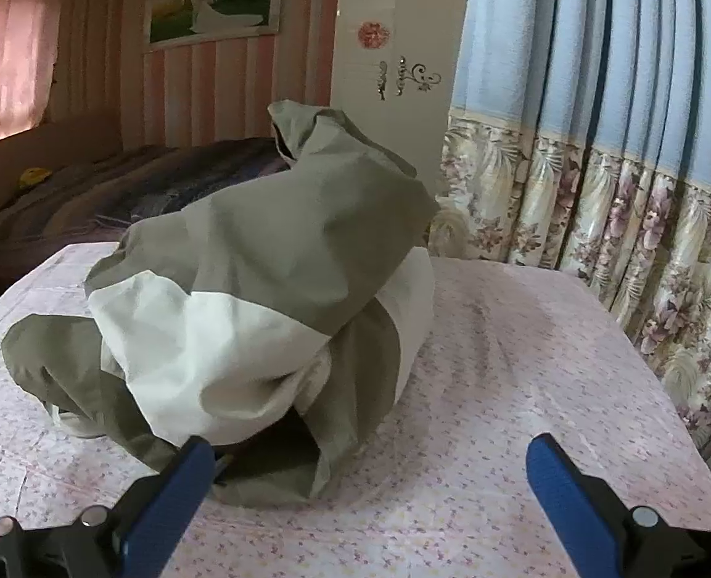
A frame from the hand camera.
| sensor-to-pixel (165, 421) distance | 7.6 inches |
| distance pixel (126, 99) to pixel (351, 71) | 90.7 inches |
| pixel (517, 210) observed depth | 23.5 inches |
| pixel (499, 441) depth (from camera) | 11.2 inches |
